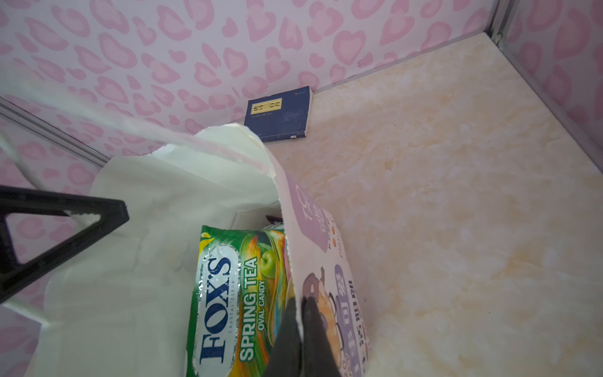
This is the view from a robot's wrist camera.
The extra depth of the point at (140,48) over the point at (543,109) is 0.152 m.
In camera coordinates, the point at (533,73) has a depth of 0.404 m.
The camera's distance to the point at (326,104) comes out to 0.505 m.
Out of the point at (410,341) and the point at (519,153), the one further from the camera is the point at (519,153).
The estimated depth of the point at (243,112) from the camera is 0.623 m.
